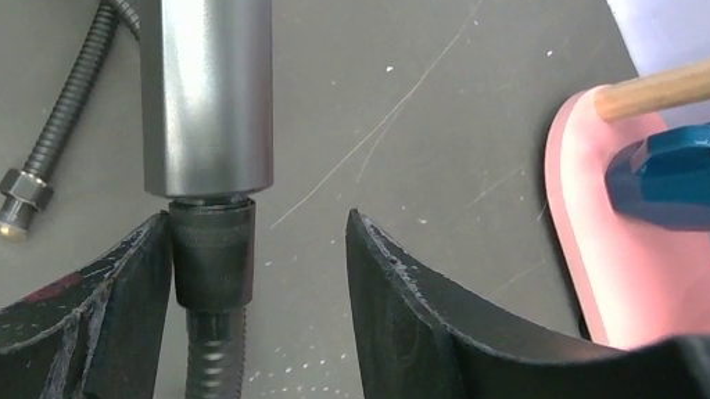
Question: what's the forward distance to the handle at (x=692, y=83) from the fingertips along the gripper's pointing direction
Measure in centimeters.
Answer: about 20.5 cm

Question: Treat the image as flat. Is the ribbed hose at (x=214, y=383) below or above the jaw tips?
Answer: below

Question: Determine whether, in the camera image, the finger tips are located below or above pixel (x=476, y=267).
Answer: above

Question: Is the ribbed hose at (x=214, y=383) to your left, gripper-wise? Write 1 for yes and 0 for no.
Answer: 1

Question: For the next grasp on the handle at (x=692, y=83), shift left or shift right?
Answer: right

